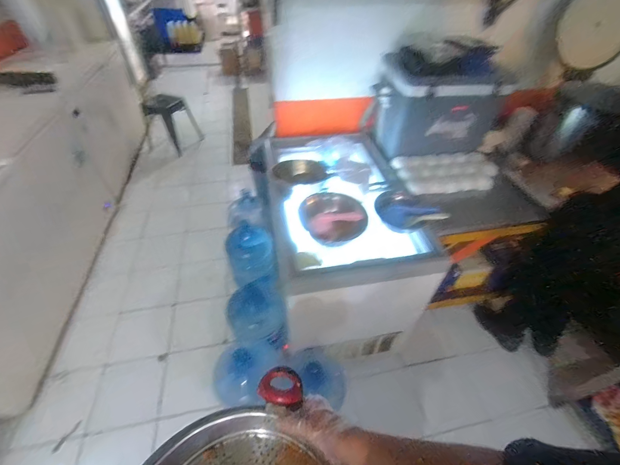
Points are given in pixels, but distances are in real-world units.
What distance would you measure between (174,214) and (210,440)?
2423mm

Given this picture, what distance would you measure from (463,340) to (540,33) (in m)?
1.855

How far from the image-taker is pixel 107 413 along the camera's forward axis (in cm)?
144.0

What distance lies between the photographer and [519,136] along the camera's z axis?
169.7 centimetres

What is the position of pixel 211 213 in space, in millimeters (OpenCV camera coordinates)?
(-912, -178, 2696)

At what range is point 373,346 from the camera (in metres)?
1.456

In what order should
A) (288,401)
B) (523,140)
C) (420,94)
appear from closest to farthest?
(288,401)
(420,94)
(523,140)

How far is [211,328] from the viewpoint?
1702 mm

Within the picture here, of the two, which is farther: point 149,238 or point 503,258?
point 149,238

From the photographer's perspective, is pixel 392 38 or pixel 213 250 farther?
pixel 213 250

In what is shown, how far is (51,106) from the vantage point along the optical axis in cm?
213.3

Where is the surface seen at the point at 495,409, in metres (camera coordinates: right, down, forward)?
(0.868, 0.829, 1.341)

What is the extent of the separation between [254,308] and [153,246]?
1543 millimetres

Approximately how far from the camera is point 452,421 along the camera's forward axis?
4.462 feet

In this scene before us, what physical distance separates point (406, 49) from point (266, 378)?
1.444 m

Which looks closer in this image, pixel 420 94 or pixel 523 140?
pixel 420 94

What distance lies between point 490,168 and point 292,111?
1170 mm

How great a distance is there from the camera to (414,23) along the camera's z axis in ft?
3.990

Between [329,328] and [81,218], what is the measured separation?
6.691ft

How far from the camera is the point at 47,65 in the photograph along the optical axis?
205.6cm

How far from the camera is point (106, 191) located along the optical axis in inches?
92.18

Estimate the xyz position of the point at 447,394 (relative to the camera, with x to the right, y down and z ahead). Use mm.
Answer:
(664, 782, 1384)

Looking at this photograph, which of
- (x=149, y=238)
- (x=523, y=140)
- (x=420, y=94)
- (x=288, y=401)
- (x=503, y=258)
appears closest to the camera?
(x=288, y=401)
